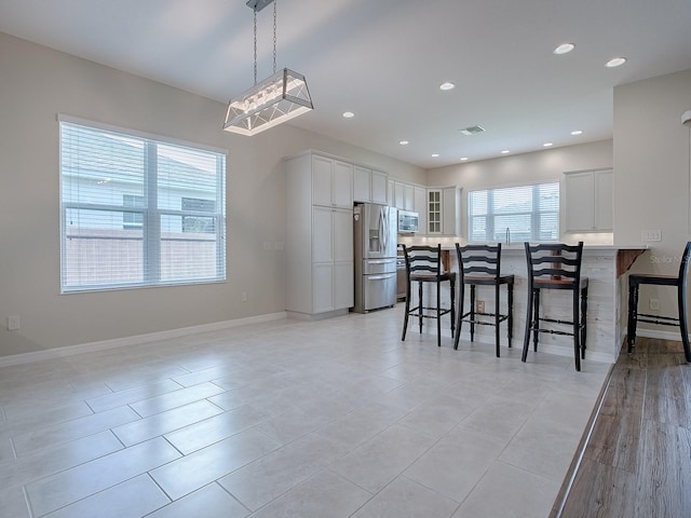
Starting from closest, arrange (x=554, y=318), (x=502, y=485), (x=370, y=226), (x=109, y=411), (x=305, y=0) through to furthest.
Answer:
1. (x=502, y=485)
2. (x=109, y=411)
3. (x=305, y=0)
4. (x=554, y=318)
5. (x=370, y=226)

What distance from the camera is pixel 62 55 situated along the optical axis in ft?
11.6

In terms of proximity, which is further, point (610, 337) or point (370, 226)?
point (370, 226)

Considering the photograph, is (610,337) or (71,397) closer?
(71,397)

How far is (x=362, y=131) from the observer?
5996 mm

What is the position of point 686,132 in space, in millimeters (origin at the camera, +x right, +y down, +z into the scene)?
(3623, -1349, 3877)

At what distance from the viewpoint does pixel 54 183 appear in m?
3.52

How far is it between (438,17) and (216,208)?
3319mm

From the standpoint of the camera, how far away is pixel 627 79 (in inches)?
163

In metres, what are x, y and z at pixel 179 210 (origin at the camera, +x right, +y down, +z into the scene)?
(-2.02, -0.59, 4.45)

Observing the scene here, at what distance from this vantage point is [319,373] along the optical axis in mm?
2986

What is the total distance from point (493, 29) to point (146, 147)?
3.75 m

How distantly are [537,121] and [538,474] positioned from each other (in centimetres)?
528

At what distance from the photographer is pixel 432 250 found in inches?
150

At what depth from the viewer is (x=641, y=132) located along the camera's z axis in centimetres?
411

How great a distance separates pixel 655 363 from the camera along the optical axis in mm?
3203

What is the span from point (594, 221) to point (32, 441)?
25.5 feet

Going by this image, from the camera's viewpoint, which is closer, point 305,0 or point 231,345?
point 305,0

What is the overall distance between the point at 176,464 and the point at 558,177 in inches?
296

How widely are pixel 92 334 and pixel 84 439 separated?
2165 millimetres

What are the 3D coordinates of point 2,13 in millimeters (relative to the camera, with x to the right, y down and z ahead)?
(-2794, -2002, 2971)

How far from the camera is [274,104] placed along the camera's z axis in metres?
2.80

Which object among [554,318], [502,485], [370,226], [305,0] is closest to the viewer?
[502,485]
